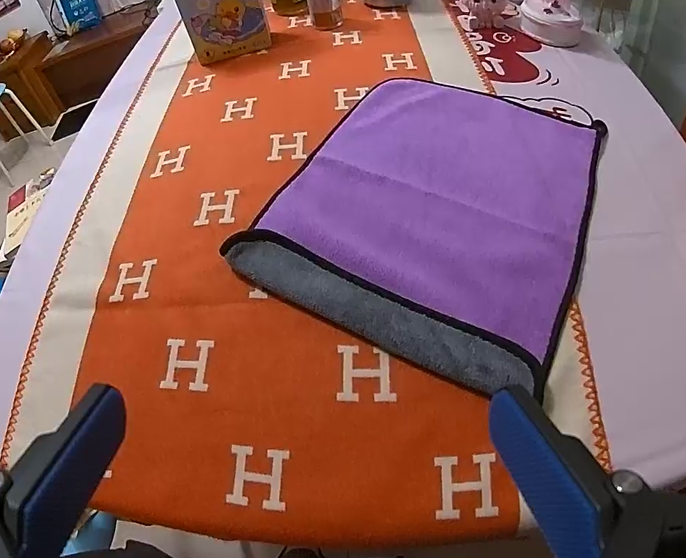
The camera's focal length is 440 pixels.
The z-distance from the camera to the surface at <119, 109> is 59.9 cm.
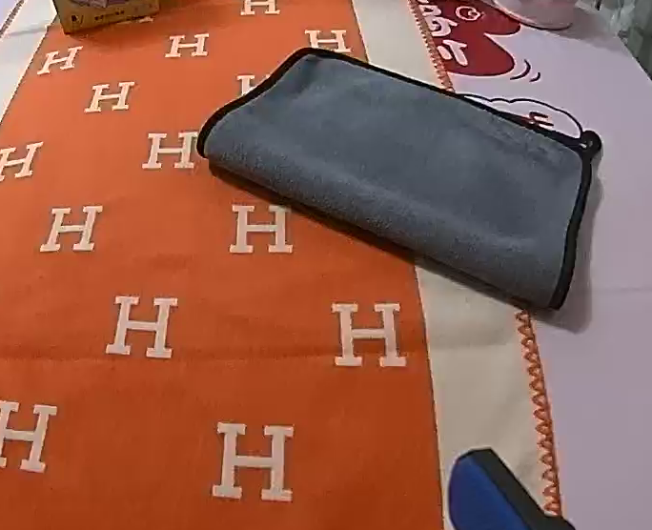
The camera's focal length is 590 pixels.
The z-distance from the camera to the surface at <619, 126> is 51.9 cm.
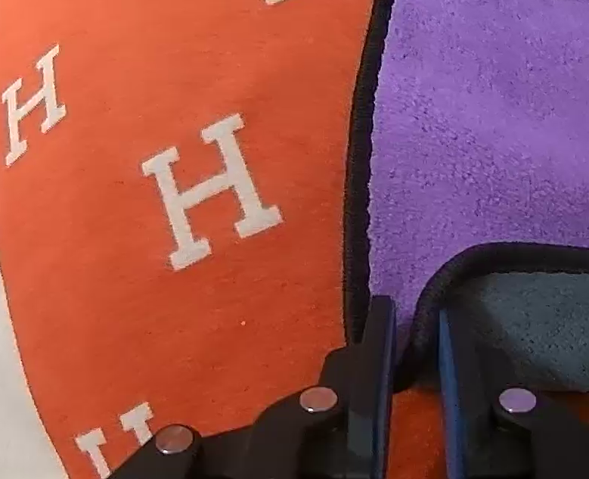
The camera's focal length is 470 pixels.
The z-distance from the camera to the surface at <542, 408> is 7.0 cm.
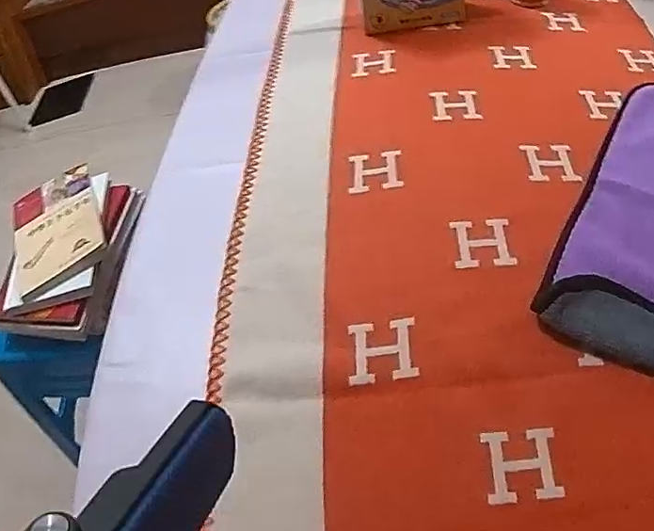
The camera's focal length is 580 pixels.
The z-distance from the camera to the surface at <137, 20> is 211.6 cm.
